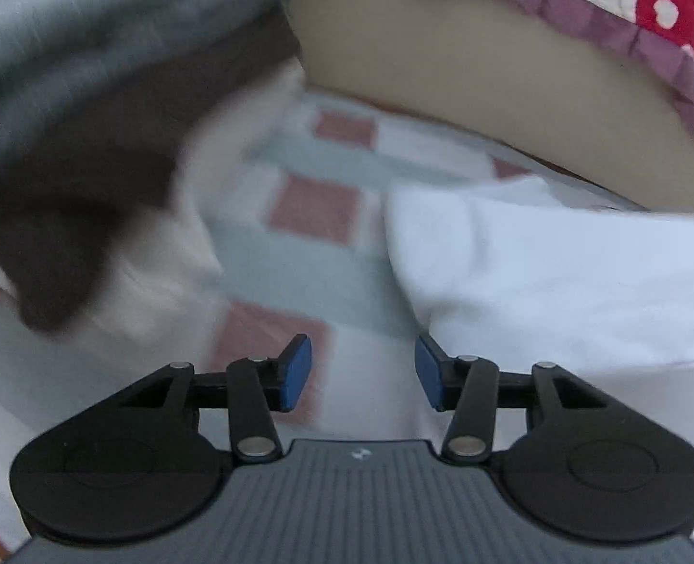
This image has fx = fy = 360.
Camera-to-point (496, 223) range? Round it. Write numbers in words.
Twenty-nine centimetres.
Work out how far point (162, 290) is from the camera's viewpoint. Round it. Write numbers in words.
Thirteen centimetres.
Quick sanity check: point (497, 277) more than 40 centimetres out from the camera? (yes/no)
No.
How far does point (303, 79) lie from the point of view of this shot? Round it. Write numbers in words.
Thirty-nine centimetres.
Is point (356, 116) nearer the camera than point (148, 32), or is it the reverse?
Point (148, 32).
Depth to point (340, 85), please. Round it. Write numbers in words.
Thirty-nine centimetres.
